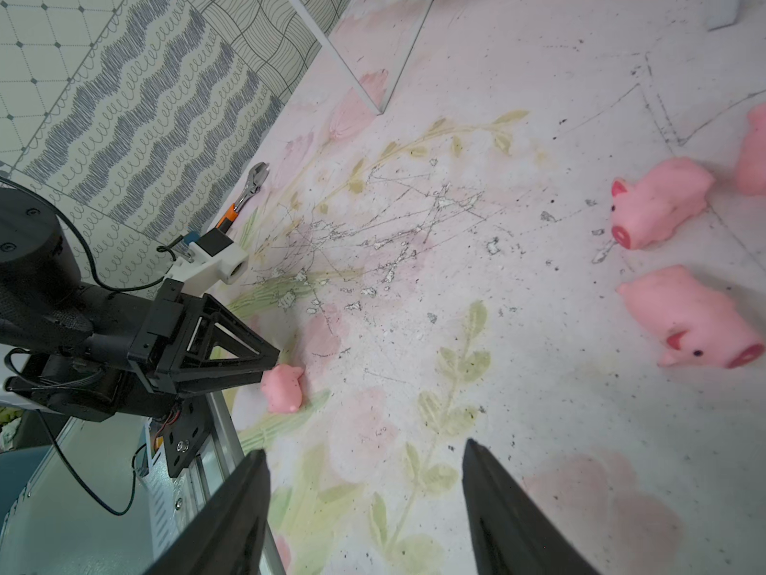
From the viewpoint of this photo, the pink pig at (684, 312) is 13 centimetres away.
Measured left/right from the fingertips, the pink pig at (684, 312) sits 13 centimetres to the right.
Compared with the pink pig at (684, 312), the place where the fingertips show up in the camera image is lower.
